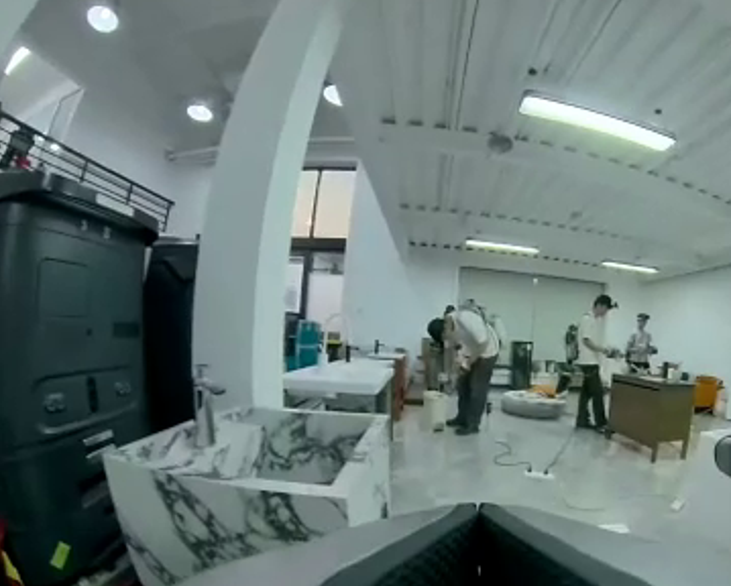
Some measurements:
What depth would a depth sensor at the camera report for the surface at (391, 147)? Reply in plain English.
The camera is 2.87 m from the surface at (391, 147).
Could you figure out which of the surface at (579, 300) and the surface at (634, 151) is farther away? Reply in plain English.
The surface at (579, 300) is further.
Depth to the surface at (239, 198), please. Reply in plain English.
The depth is 1.08 m.
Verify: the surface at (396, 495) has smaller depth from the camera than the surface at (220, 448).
No.
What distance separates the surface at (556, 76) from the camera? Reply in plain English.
About 1.71 m from the camera.
